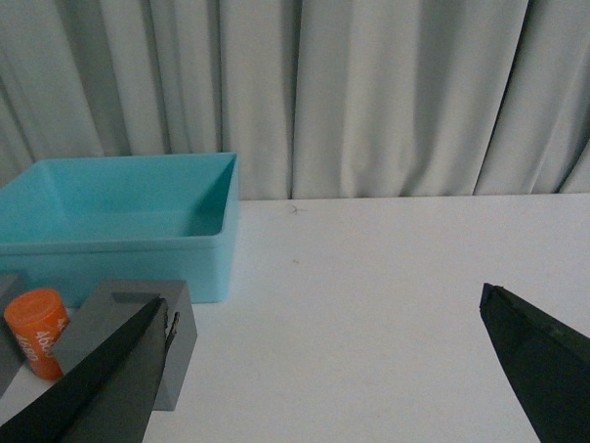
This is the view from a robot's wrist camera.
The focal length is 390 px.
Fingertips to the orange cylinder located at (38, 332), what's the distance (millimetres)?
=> 352 mm
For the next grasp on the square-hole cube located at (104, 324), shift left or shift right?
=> left
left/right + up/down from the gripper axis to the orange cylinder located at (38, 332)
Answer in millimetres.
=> left: 229 mm, down: 202 mm
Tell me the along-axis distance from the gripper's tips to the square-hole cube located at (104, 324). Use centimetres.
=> 17.0 cm
